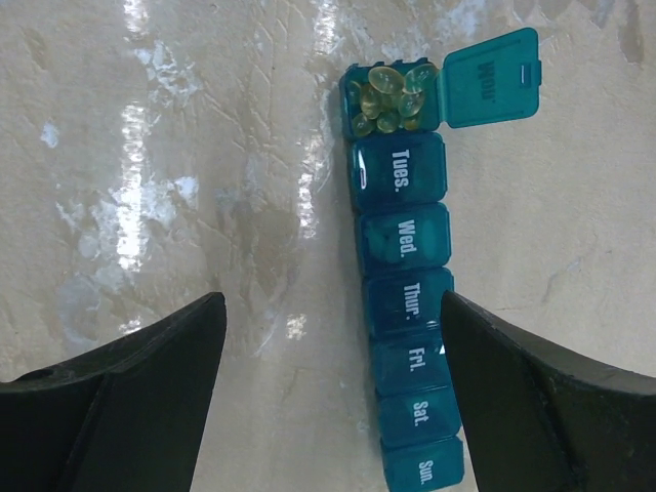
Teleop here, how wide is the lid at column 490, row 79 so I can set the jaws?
0.027 meters
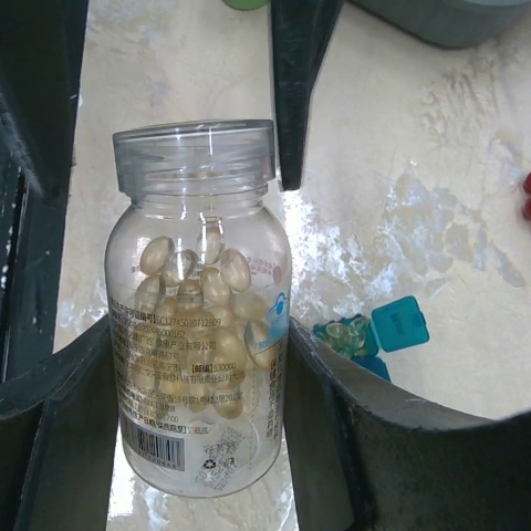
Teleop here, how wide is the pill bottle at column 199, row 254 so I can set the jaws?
0.047 meters
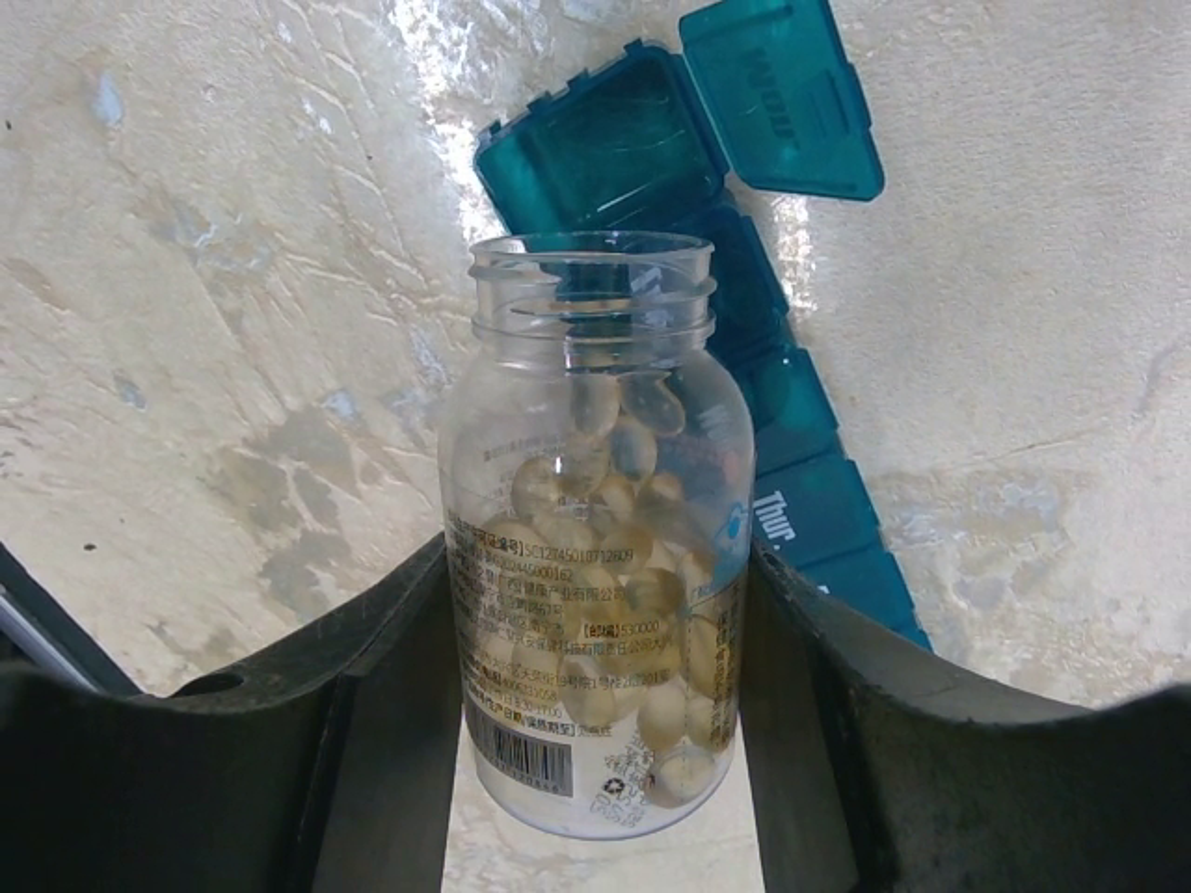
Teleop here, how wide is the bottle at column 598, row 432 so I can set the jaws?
0.047 meters
